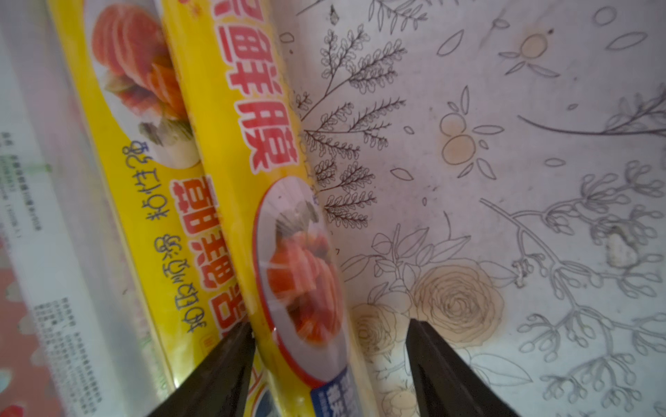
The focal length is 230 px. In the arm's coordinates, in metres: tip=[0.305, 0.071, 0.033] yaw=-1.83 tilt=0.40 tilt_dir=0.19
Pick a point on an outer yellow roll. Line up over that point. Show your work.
Outer yellow roll: pixel (274, 217)
Where the gripper would land: (330, 338)
Gap right in the image ≈ -0.017 m
Gap up in the image ≈ 0.047 m
Image right, in the arm's axes = (cos(yaw), sin(yaw)) = (cos(-1.83), sin(-1.83)) = (-0.256, -0.967)
Image up, in the arm's axes = (-sin(yaw), cos(yaw)) = (0.967, -0.256)
Move = gap right × image right + gap up × image up = -0.017 × (-0.256, -0.967) + 0.047 × (0.967, -0.256) = (0.050, 0.004) m
Goal = tip + move = (0.305, 0.071) + (0.050, 0.004) = (0.355, 0.075) m
Length of the move = √(0.050² + 0.004²) = 0.050 m
Already lined up (within 0.02 m)? 0.050 ≥ 0.02, so no
